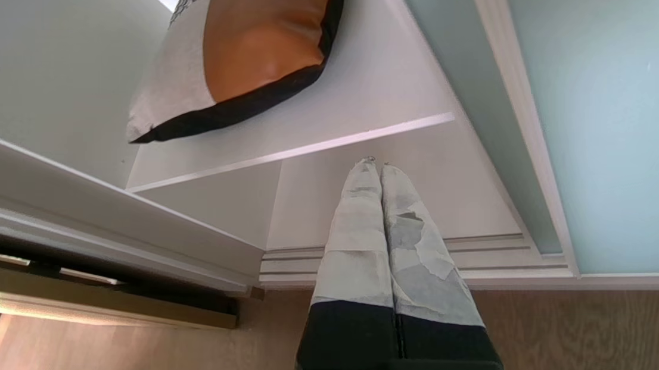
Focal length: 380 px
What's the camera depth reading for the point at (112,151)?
I'd estimate 806 millimetres.
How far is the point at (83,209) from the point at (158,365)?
It's about 815 millimetres.
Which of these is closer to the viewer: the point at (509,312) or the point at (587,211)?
The point at (587,211).
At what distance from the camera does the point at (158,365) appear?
That's 1330 millimetres.
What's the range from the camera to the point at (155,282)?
That's 1075 millimetres.
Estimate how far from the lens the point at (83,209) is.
Roughly 768 millimetres.
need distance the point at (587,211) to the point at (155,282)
They're about 1046 millimetres apart.
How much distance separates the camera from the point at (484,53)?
Its depth is about 264 millimetres.
